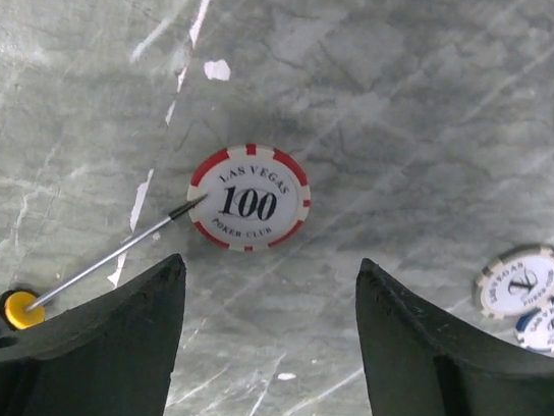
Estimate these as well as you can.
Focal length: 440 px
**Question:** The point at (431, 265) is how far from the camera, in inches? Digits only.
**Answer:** 6.8

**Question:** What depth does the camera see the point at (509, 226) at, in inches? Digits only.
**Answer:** 6.5

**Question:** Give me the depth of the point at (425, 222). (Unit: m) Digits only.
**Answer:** 0.160

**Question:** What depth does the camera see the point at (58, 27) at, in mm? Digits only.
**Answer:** 112

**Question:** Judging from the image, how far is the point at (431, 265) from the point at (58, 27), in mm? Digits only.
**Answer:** 148

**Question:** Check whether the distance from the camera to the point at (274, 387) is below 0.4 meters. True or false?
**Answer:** True.

